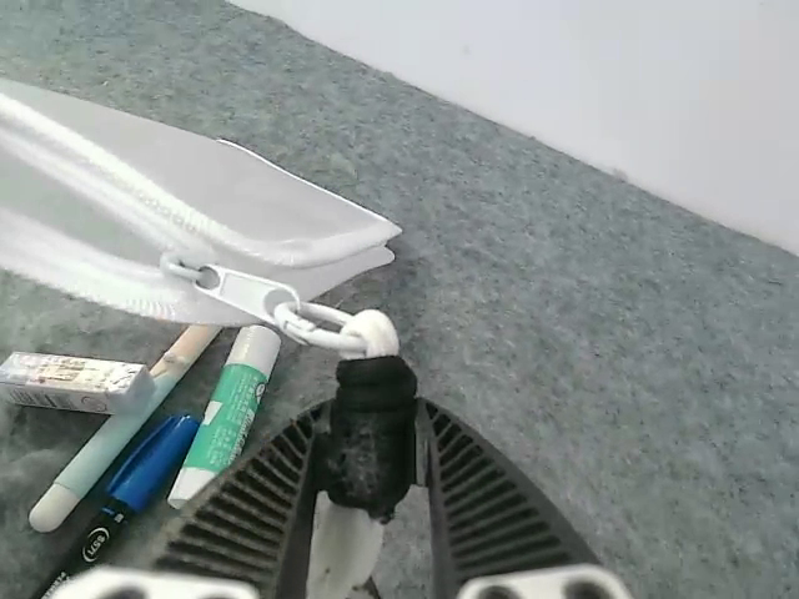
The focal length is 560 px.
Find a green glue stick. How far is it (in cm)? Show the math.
Position in the image: (240, 389)
Endpoints: (206, 411), (247, 429)
Size in pixels = √((247 − 206)² + (429 − 411)²) = 45 px
Actual size ≈ 1.9 cm
Distance from the camera = focal length × actual size / size in pixels = 560 × 1.9 / 45 = 23.6 cm
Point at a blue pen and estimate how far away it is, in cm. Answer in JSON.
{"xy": [154, 461], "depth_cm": 23.0}
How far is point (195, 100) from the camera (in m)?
0.38
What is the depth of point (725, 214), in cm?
40.4
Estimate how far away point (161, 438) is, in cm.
23.7
